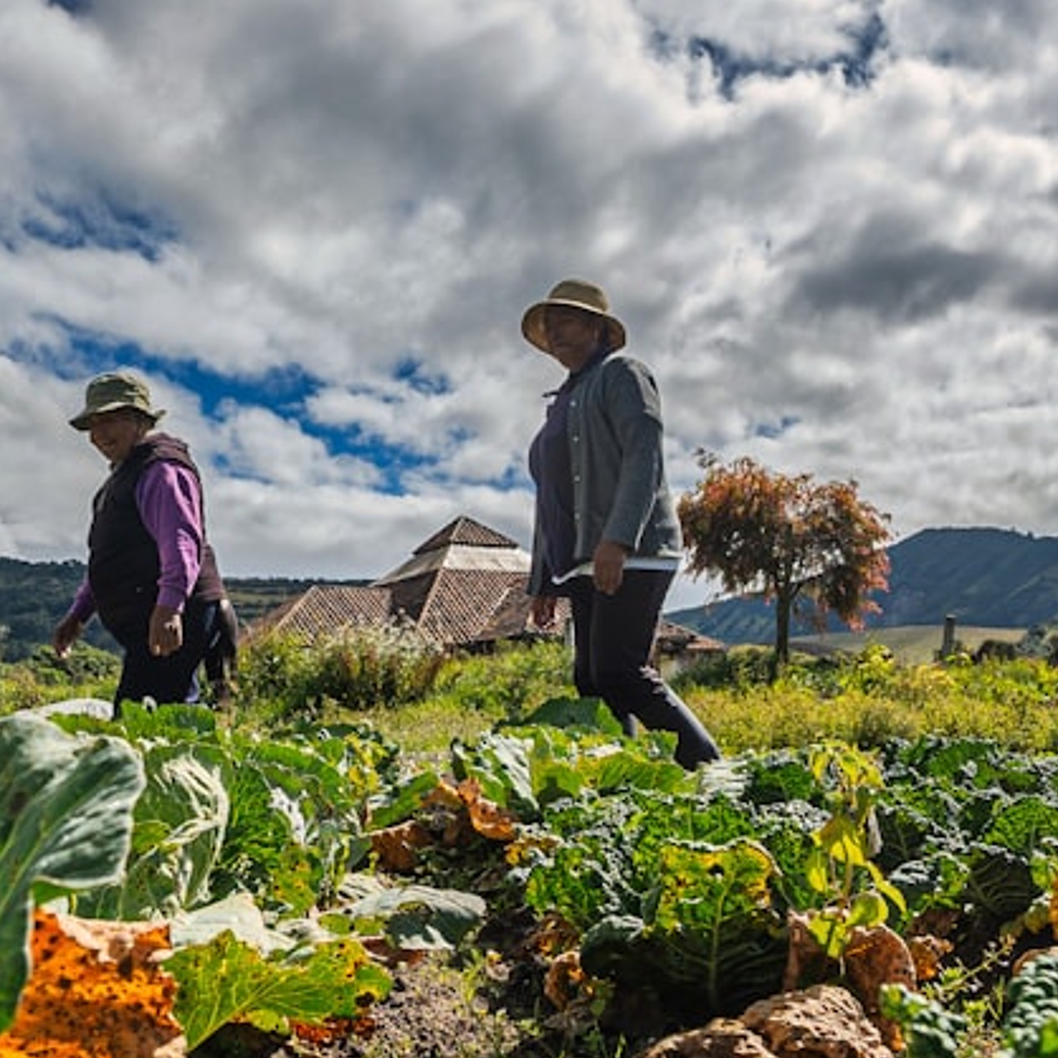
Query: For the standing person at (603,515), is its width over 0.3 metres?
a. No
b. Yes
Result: b
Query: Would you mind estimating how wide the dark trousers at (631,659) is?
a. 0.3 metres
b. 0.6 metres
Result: a
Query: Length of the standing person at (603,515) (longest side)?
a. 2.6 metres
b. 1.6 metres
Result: b
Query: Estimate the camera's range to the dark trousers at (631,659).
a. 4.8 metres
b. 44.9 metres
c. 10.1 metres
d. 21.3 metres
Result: a
